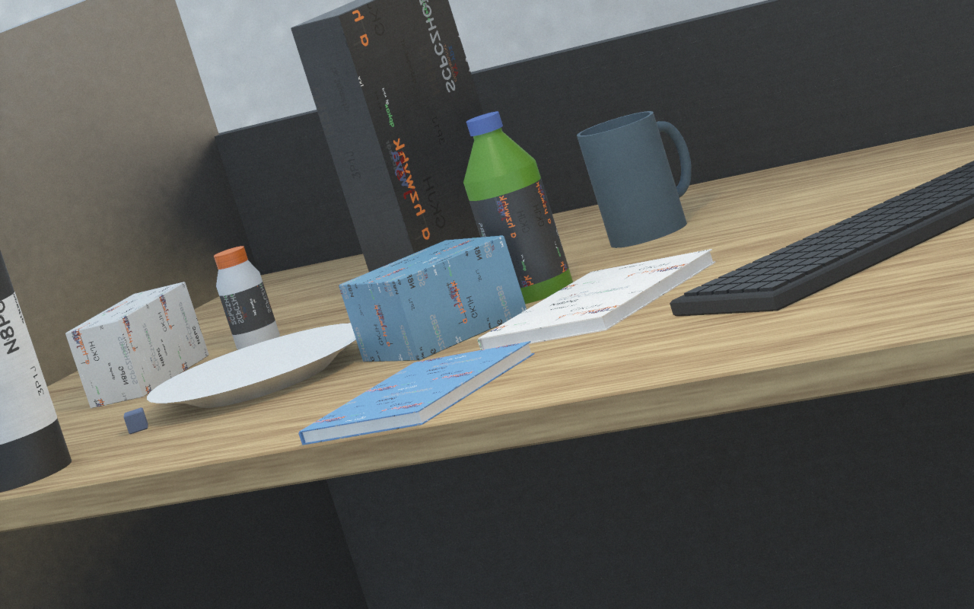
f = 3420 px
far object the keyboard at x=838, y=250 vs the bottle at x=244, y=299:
the bottle
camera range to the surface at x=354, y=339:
3.01 meters
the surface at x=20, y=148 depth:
3.43 meters
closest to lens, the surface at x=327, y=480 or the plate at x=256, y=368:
the plate at x=256, y=368
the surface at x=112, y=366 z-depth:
3.17 meters
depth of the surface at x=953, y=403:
3.32 meters
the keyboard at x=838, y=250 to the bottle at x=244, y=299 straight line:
0.73 meters
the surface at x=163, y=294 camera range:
3.23 meters
